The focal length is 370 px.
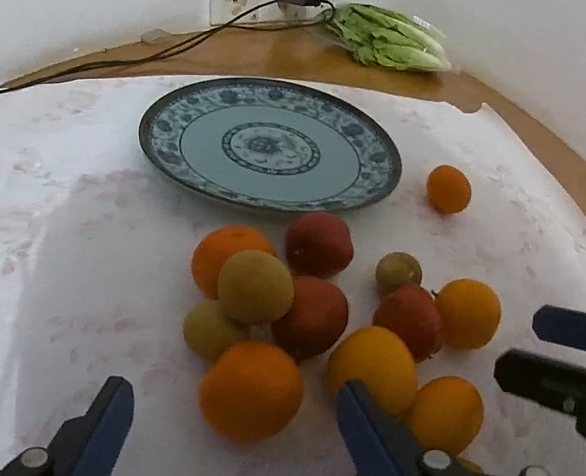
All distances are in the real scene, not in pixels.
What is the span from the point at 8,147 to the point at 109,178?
0.110 meters

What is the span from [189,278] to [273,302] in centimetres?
6.0

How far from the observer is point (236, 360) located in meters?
0.112

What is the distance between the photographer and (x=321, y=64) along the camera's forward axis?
1.448 ft

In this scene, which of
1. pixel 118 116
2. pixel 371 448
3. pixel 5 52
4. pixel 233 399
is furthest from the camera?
pixel 5 52

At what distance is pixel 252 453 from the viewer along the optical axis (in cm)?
11.9

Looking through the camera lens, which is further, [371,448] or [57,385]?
[57,385]

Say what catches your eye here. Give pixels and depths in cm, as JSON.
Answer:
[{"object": "big orange", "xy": [251, 390], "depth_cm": 10.7}]

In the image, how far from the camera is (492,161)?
332mm

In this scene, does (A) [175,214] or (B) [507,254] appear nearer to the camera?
(A) [175,214]

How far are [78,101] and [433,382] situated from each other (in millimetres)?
342

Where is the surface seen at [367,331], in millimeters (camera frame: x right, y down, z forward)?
(29, 35, 137)

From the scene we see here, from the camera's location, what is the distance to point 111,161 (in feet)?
0.722

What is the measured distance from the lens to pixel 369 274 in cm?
19.4

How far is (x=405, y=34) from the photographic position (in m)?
0.483

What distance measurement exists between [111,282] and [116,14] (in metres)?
0.413

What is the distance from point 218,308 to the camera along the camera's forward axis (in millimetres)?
139

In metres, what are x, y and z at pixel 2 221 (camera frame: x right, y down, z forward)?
(-0.165, -0.015, 0.167)
